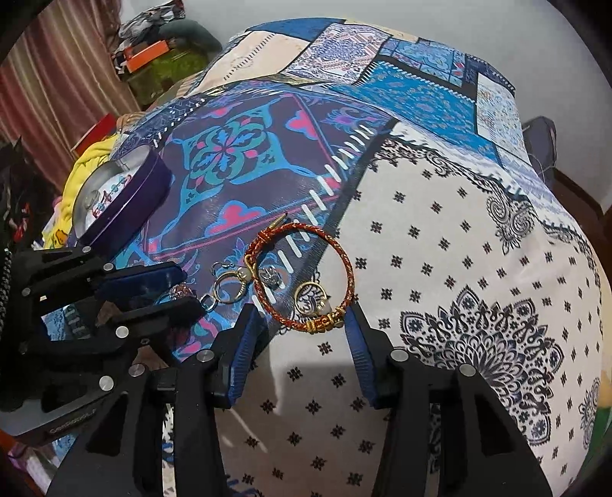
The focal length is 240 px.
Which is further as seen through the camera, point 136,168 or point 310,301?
point 136,168

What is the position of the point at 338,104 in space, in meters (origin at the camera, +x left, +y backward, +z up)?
(-0.036, -0.179, 0.132)

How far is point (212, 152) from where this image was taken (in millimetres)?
169

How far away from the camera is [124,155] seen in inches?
6.33

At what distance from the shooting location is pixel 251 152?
15.5cm

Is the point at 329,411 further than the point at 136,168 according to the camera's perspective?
No

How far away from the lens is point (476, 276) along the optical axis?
10.8cm

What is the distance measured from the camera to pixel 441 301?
0.110 meters

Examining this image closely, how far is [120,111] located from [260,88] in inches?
69.58

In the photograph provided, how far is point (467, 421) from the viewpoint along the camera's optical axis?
0.132 ft

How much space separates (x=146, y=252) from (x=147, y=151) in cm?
8.7

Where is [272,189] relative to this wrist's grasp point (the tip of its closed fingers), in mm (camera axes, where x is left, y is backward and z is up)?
(17, -13, 76)

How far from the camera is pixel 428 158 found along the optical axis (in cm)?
13.4

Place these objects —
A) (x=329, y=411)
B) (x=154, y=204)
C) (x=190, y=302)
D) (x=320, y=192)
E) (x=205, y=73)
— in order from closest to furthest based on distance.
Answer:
(x=329, y=411) < (x=190, y=302) < (x=320, y=192) < (x=154, y=204) < (x=205, y=73)

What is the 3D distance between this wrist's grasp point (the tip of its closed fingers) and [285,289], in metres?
0.019

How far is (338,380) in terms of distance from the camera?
10.3 cm

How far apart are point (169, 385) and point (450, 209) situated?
0.164 meters

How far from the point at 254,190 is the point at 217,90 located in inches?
7.90

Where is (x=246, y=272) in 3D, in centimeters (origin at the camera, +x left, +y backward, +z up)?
(3.0, -13.4, -1.1)

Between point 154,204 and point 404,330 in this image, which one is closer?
point 404,330

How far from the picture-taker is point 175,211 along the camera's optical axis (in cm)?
15.7

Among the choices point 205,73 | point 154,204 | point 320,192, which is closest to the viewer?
point 320,192

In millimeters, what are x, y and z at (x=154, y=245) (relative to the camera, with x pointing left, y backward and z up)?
(102, -146, 5)

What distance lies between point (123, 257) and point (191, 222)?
0.064 m

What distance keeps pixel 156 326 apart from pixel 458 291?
160 millimetres

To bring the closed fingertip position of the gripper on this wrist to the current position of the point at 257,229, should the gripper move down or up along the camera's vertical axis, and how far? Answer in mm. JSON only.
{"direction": "up", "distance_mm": 51}

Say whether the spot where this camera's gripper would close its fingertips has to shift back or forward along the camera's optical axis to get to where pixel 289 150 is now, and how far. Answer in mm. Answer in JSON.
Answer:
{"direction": "forward", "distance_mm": 20}
